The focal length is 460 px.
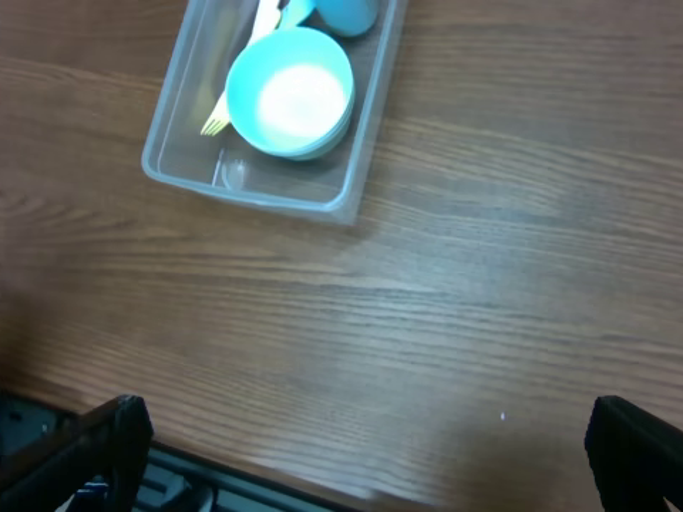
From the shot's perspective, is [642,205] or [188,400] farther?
[188,400]

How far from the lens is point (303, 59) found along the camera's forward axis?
1.494ft

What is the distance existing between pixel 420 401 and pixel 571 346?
13.9cm

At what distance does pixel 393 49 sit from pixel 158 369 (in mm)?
391

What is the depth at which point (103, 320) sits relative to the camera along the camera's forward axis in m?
0.493

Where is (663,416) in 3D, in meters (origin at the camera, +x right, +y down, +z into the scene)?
(0.264, 0.131, 0.364)

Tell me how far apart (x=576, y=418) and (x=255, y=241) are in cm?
33.6

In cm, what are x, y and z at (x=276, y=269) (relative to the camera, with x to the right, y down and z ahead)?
(-6.3, 1.3, 46.1)

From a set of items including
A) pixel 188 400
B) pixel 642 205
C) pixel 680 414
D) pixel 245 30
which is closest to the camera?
pixel 680 414

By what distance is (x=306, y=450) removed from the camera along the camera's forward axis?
1.388ft

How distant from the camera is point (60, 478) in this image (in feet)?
0.235

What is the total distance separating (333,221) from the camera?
0.448 metres

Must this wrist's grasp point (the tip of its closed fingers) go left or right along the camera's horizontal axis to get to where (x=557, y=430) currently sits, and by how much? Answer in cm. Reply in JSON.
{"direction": "right", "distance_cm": 17.8}

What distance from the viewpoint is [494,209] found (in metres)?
0.424

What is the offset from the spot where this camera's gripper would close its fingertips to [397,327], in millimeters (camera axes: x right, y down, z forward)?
(48, 32, 330)

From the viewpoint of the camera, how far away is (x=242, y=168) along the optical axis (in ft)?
1.603

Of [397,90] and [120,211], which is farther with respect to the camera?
[120,211]

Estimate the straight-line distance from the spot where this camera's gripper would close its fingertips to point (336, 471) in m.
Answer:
0.356

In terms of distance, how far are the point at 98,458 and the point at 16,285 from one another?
21.57 inches

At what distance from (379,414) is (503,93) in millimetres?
327

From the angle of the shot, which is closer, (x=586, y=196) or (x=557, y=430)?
(x=557, y=430)

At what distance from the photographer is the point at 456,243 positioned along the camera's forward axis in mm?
426

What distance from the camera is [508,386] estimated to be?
394mm

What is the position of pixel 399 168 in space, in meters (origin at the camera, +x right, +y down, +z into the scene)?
(0.057, -0.086, 0.451)

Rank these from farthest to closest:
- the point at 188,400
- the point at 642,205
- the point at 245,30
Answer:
1. the point at 245,30
2. the point at 188,400
3. the point at 642,205

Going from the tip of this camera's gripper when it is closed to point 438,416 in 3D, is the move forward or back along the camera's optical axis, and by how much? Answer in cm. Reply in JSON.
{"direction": "forward", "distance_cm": 30.8}

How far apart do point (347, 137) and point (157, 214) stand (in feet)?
0.721
